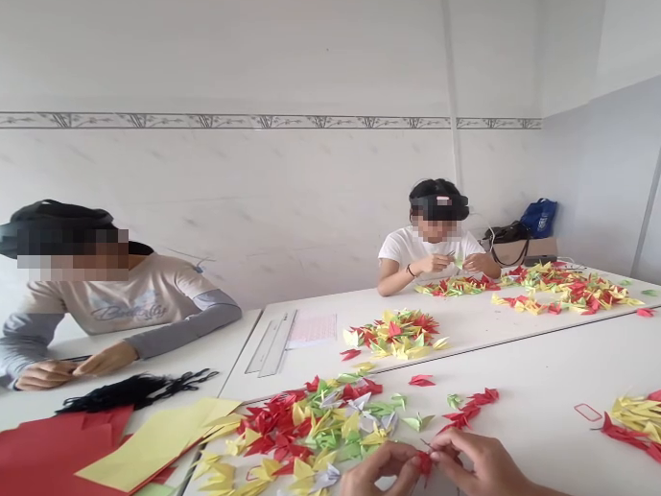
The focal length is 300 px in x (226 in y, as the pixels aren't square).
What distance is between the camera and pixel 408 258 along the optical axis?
1138 mm

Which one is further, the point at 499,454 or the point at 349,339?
the point at 349,339

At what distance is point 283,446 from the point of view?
438mm

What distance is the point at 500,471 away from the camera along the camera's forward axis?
23.4cm

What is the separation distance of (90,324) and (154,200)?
1167mm

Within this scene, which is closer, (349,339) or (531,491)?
(531,491)

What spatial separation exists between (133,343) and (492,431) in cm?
88.4

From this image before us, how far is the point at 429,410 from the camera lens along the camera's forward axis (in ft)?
1.40

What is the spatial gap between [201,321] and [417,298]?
62.6 cm

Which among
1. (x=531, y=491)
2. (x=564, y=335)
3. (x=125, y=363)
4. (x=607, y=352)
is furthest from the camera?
(x=125, y=363)

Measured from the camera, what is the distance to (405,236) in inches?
45.45

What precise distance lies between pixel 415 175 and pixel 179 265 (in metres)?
1.49

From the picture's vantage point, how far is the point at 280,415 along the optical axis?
0.51 m

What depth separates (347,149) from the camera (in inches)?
77.50

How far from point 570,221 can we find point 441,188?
1.48m

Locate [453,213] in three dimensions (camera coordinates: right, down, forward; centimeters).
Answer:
(39.0, -16.1, 96.0)

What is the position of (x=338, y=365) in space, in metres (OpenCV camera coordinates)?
(0.012, 0.327, 0.638)

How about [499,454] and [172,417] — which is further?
[172,417]

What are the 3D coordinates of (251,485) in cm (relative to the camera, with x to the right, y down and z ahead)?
(-10.0, 39.4, 38.5)

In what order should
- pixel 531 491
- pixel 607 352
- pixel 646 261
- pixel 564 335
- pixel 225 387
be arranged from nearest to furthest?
pixel 531 491 → pixel 607 352 → pixel 564 335 → pixel 225 387 → pixel 646 261

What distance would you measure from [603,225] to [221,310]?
6.516 feet

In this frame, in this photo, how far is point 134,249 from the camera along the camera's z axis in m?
1.21

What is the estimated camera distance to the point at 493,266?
3.418 feet
